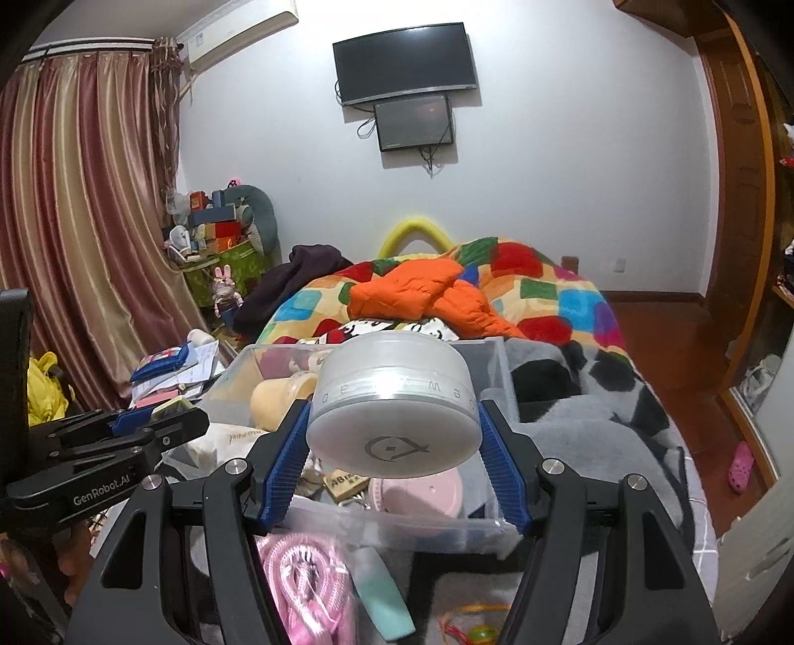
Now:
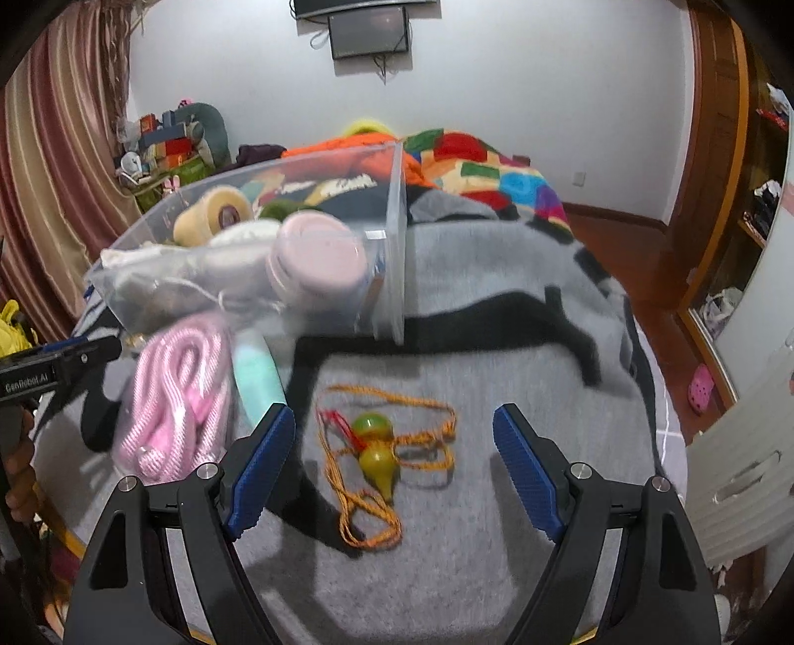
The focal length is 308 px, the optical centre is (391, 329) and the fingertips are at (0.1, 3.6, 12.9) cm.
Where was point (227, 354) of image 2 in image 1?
[348, 573]
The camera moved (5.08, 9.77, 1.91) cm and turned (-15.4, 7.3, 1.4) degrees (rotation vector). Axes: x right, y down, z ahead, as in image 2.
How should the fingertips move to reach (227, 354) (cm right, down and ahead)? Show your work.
Same point in image 1: (348, 573)
Lens distortion: too large to triangulate
Estimated depth ≈ 16.1 cm
Right of the camera ≈ -9.6 cm
Down from the camera ≈ 1.4 cm
Offset = (right, down, depth) - fingertips = (-9.6, 1.4, 16.1) - (0.1, 3.6, 12.9) = (-9.7, -2.2, 3.2) cm
Between the fingers? no
